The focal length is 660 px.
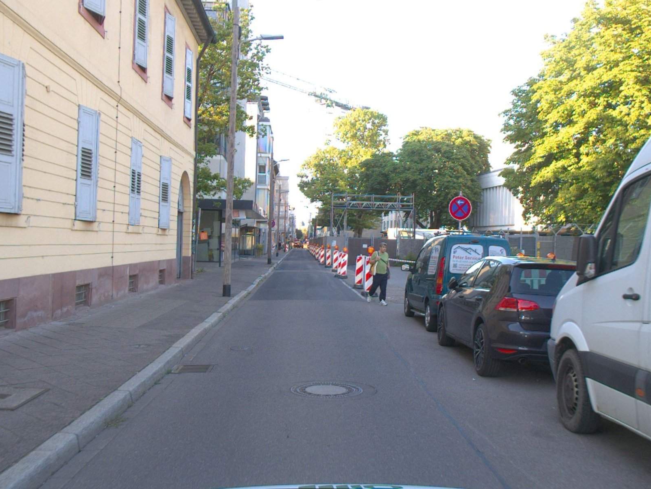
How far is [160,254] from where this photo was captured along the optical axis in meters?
19.3

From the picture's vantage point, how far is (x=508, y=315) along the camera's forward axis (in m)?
7.71

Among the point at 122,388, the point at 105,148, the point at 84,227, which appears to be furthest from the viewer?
the point at 105,148

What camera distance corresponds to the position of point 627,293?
4932 millimetres

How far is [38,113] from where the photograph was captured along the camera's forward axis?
10172 mm

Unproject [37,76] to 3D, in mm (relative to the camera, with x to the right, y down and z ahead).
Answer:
(-4471, -2481, 10122)

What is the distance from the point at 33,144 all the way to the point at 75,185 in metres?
1.97

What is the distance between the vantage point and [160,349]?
8.82 metres

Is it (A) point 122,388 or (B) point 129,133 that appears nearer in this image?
(A) point 122,388

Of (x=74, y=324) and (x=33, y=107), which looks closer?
(x=33, y=107)

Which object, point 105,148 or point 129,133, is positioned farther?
point 129,133

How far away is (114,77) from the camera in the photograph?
14159 millimetres

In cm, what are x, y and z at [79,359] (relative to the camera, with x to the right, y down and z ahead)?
(-296, 132, 789)

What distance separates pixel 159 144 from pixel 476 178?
60.9 m

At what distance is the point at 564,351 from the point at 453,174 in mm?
65089

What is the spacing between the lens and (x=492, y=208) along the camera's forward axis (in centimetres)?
7201

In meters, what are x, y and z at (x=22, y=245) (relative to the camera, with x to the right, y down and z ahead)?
(-4.53, 0.02, 9.78)

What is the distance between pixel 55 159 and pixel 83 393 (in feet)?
19.3

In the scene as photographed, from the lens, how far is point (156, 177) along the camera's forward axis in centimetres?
1853

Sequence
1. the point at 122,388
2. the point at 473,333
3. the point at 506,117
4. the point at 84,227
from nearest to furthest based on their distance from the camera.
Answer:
the point at 122,388
the point at 473,333
the point at 84,227
the point at 506,117

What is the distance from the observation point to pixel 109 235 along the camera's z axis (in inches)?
558

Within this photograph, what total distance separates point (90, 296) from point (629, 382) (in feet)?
35.2

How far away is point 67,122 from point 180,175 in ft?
35.3
